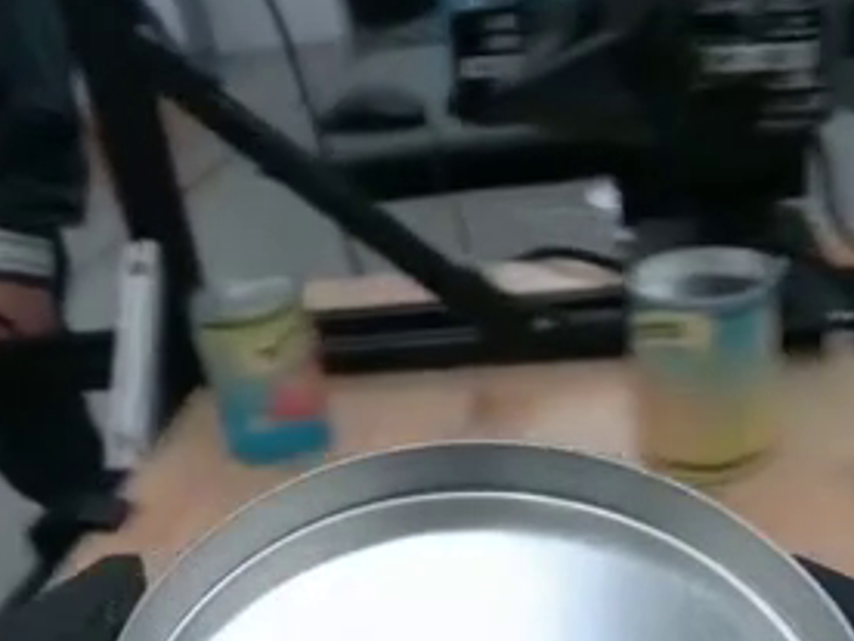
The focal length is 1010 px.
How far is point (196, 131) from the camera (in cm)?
62.0
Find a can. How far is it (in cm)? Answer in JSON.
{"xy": [700, 289], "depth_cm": 46.3}
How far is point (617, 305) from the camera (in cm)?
66.1
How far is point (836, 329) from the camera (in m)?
0.577
